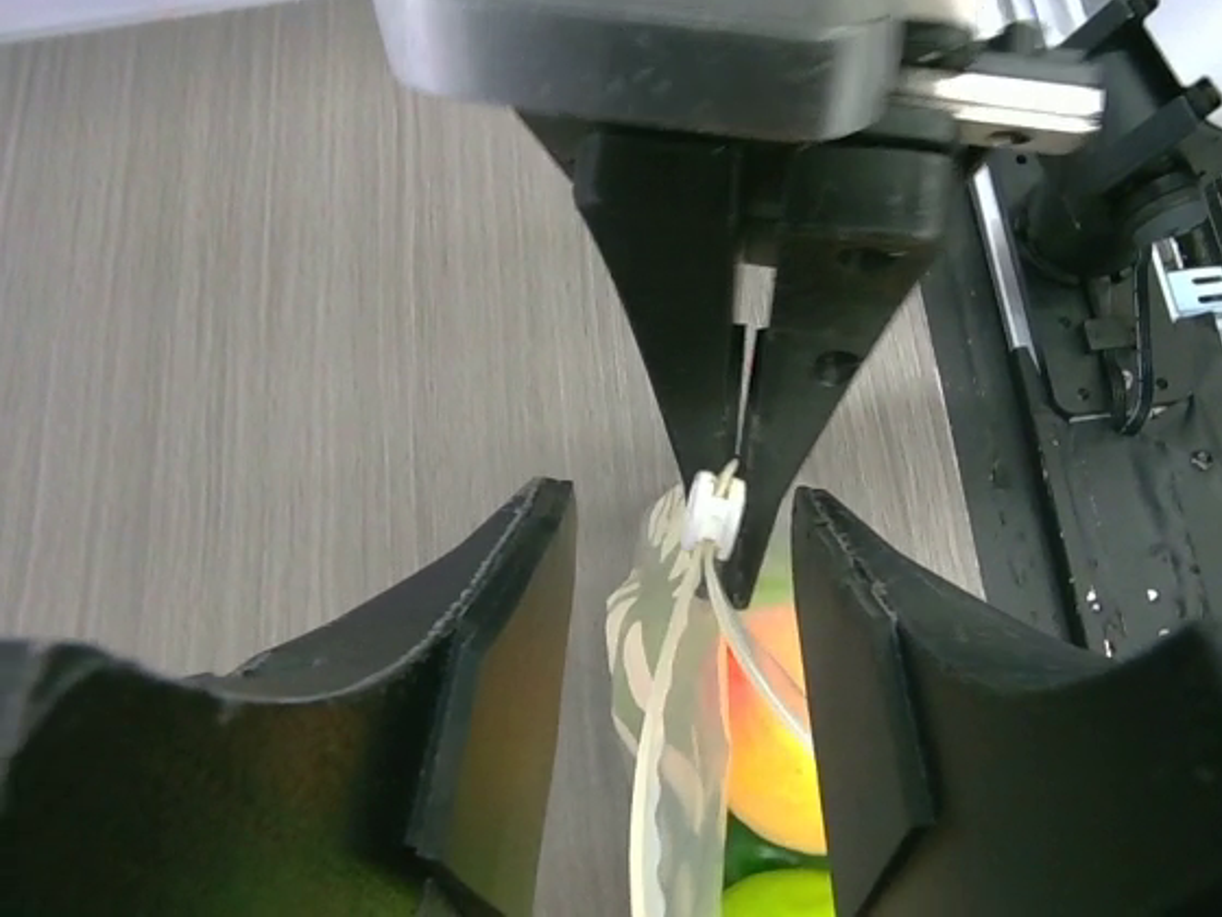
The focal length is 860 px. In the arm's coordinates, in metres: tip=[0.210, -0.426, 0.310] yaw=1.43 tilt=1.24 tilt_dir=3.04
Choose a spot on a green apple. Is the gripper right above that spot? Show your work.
Green apple: pixel (808, 885)
Going straight down, the gripper lands at: (697, 532)
Gap right in the picture: about 0.020 m
Gap up in the picture: about -0.083 m
Picture right, in the arm's axes = (cos(yaw), sin(yaw)) = (cos(1.43), sin(1.43)) = (0.140, 0.990)
Picture up, in the arm's axes = (-sin(yaw), cos(yaw)) = (-0.990, 0.140)
Move = gap right * picture right + gap up * picture up = 0.020 * (0.140, 0.990) + (-0.083) * (-0.990, 0.140) = (0.085, 0.008) m
New position = tip + move = (0.210, -0.426) + (0.085, 0.008) = (0.295, -0.418) m
Distance to move = sqrt(0.085^2 + 0.008^2) = 0.085 m
Lined up (within 0.02 m)? 0.085 >= 0.02, so no
